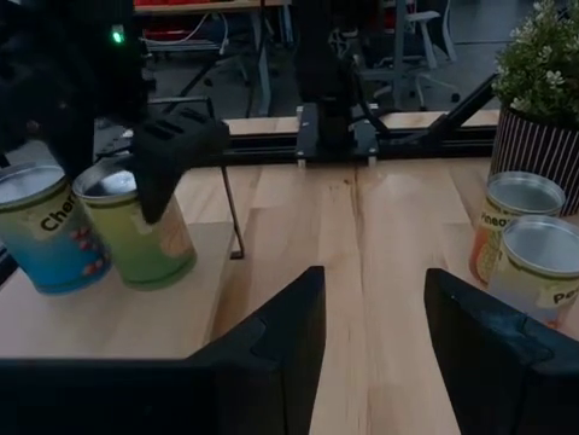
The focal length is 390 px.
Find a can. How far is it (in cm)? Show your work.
Pixel: (37, 218)
Opposite edges: (11, 166), (75, 289)
Size in pixels = √((75 - 11)² + (289 - 166)²) = 139 px
Real size ≈ 11.4 cm
Depth = focal length × real size / size in pixels = 390 × 11.4 / 139 = 32.0 cm
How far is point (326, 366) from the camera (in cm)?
32.1
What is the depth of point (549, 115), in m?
0.41
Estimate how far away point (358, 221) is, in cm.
48.0
